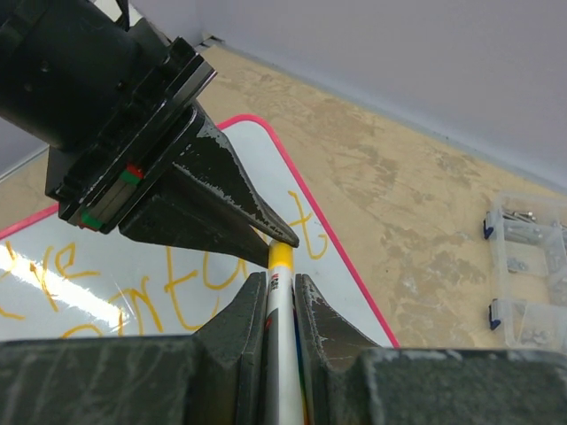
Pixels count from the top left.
dist the spot at pixel (x=278, y=181) to the spot at pixel (x=103, y=105) (centimeters) = 20.8
dist the spot at pixel (x=79, y=134) to the spot at pixel (x=211, y=306) (centimeters) = 19.5
dist the spot at pixel (x=126, y=168) to the spot at pixel (x=156, y=189) (centimeters) = 1.5
greater camera distance (the spot at pixel (x=211, y=306), the spot at pixel (x=126, y=168)) = spot at pixel (x=211, y=306)
the spot at pixel (x=413, y=271) depth estimate (centimeters) = 44.7
nearer of the spot at pixel (x=79, y=134) and the spot at pixel (x=278, y=181) = spot at pixel (x=79, y=134)
the spot at pixel (x=156, y=189) z-depth (centimeters) = 15.2
the spot at pixel (x=103, y=105) camera range (centimeters) = 14.4
